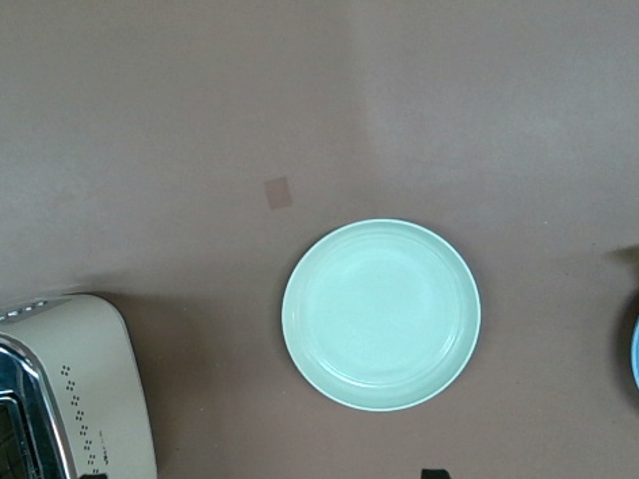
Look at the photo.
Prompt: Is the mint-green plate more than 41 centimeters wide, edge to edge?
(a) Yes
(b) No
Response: b

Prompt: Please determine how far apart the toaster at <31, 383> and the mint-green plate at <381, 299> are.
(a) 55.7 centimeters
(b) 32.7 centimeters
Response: b

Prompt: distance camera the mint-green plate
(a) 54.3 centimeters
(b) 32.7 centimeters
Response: a

